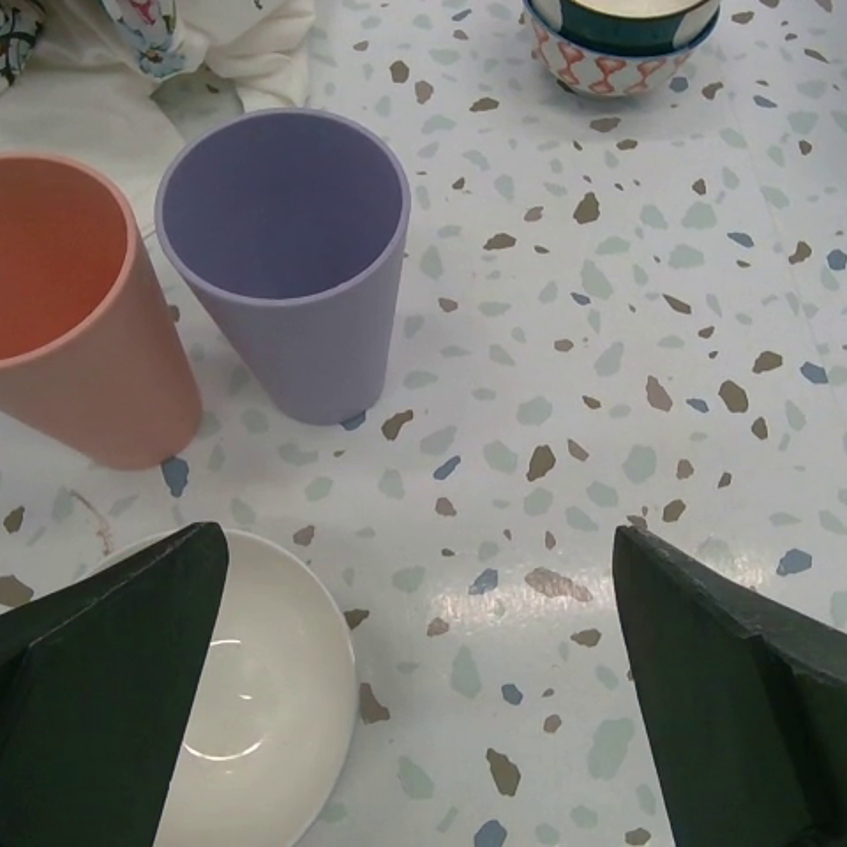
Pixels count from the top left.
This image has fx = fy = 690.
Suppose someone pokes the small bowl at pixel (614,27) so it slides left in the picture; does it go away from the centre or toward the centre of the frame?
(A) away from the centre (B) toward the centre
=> B
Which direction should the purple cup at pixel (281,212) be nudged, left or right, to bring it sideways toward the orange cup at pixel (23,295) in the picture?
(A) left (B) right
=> A
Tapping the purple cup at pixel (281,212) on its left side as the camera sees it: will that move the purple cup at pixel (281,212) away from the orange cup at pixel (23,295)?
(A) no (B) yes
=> B
